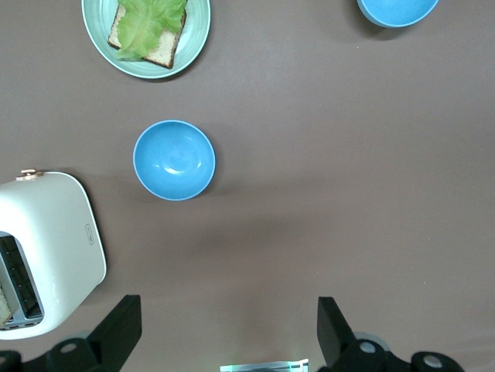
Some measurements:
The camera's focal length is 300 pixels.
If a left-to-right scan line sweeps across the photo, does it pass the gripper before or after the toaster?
after
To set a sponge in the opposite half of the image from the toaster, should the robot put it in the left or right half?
right
